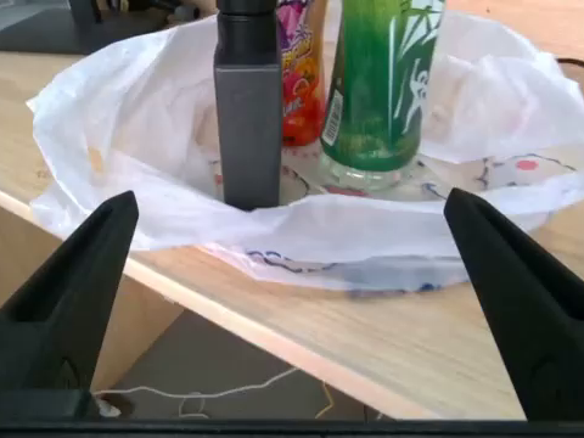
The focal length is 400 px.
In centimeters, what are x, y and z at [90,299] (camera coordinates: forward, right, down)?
(8.6, -4.5, 1.8)

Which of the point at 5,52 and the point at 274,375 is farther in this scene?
the point at 274,375

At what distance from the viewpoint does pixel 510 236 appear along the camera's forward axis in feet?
0.35

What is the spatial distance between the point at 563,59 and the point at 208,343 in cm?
116.3

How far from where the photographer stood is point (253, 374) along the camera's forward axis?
1217 mm

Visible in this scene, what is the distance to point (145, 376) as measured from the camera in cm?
121.3

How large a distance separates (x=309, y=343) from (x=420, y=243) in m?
0.07

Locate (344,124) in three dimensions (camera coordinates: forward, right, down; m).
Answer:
(0.257, 0.034, -0.060)

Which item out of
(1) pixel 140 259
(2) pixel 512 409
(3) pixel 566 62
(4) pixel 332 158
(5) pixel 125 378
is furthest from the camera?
(5) pixel 125 378

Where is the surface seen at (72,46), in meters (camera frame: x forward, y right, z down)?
(0.521, -0.299, -0.235)

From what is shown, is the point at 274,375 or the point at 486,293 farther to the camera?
the point at 274,375

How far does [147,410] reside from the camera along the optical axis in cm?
112.9

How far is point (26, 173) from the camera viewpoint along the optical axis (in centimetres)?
30.6

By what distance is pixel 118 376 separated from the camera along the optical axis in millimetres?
1194

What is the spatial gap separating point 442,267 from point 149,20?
0.60 metres

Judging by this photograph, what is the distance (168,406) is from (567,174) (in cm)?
120.0

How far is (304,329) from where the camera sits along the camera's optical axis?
0.676 feet

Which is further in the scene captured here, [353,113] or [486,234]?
[353,113]

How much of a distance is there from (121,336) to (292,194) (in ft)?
3.44

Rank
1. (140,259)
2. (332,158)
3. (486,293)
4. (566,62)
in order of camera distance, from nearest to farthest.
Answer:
1. (486,293)
2. (140,259)
3. (332,158)
4. (566,62)

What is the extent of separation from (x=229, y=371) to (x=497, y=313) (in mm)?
1234

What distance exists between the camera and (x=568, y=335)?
7.8cm

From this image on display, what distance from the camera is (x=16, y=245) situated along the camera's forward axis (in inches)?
29.68
